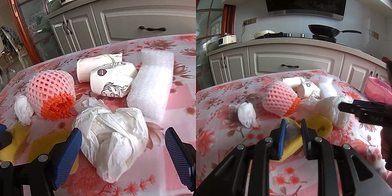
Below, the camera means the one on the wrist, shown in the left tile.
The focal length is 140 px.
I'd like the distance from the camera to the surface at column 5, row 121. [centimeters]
30.6
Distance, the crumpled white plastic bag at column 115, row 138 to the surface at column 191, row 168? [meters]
0.069
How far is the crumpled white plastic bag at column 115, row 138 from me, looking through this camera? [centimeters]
11.8
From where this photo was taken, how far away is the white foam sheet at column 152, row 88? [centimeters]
17.6
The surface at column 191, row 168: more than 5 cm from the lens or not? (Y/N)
Y
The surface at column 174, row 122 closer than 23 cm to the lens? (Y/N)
Y
